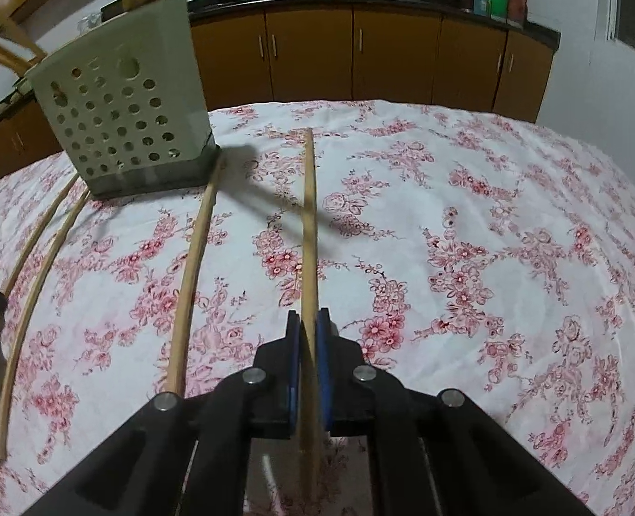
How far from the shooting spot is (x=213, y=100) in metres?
1.184

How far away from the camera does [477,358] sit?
117 mm

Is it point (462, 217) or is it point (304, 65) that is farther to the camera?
point (304, 65)

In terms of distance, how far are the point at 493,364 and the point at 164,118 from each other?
0.246 metres

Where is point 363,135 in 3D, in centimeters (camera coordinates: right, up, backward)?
(4.3, 11.4, -24.7)

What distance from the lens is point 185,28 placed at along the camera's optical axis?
132 mm

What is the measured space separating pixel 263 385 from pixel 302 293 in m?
0.070

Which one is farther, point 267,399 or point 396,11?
point 396,11

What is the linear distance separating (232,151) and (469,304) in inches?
8.52

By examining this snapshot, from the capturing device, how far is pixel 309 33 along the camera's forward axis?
0.959m

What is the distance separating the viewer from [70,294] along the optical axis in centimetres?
14.1

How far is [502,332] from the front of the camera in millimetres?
123

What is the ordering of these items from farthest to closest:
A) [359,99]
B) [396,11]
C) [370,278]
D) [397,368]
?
[359,99] > [396,11] > [370,278] > [397,368]

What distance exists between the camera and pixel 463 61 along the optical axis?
1.016 m

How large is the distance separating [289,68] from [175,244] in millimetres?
1259

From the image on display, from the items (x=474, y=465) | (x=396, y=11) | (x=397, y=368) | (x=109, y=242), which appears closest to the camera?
(x=474, y=465)

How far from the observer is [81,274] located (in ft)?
0.494

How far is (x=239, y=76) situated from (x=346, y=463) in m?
1.420

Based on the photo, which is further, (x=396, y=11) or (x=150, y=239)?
(x=396, y=11)

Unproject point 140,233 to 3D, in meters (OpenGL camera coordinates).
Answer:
(-0.125, 0.017, -0.174)

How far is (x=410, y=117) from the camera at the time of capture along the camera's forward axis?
0.277m

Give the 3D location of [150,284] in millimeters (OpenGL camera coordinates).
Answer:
(-98, -17, -147)

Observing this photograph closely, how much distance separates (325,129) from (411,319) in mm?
198
